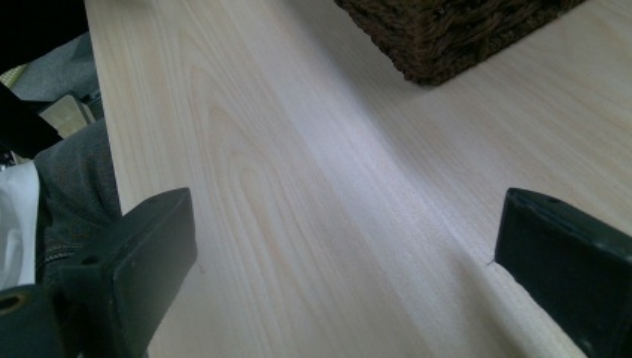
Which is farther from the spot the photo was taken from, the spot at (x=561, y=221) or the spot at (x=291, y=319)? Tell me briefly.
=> That would be the spot at (x=291, y=319).
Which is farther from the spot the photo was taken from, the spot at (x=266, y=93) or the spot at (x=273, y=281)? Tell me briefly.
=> That would be the spot at (x=266, y=93).
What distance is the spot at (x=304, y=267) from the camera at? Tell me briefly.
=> About 14.1 centimetres.
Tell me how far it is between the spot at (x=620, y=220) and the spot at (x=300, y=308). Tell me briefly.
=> 12.6 centimetres
